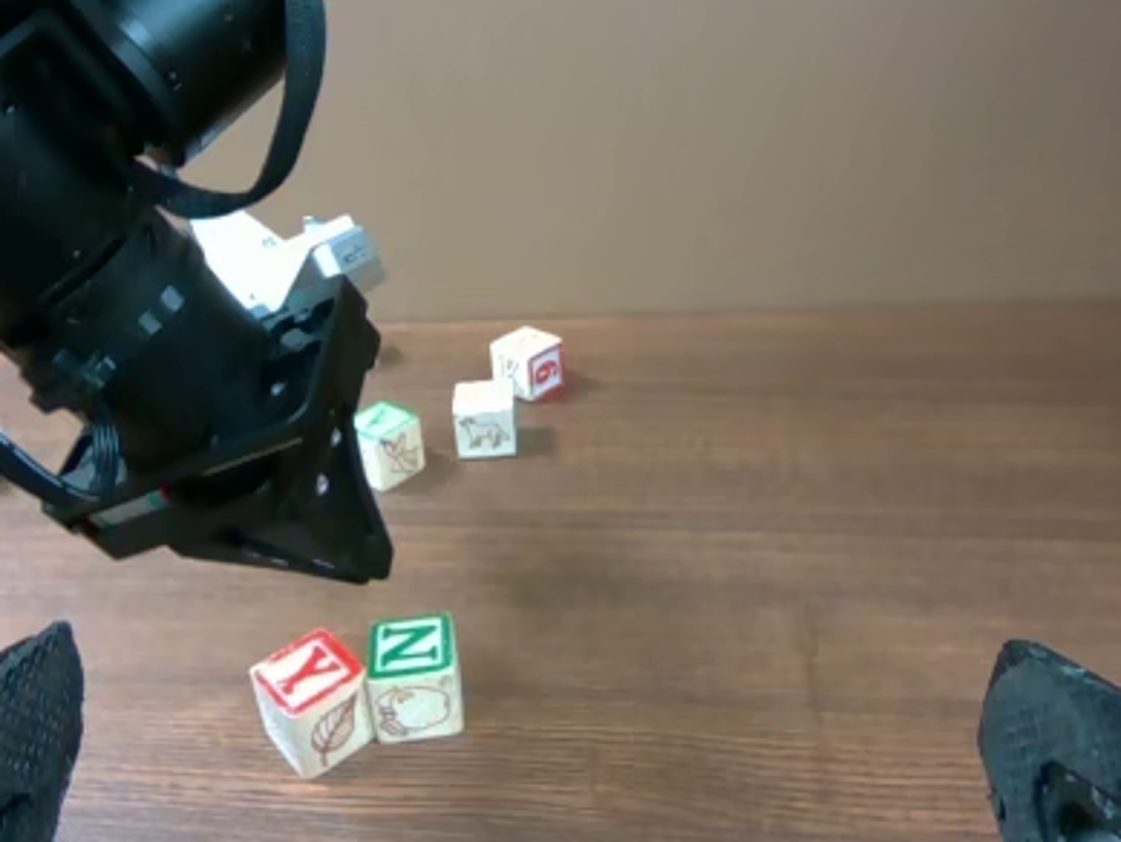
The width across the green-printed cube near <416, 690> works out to 3.1 cm.
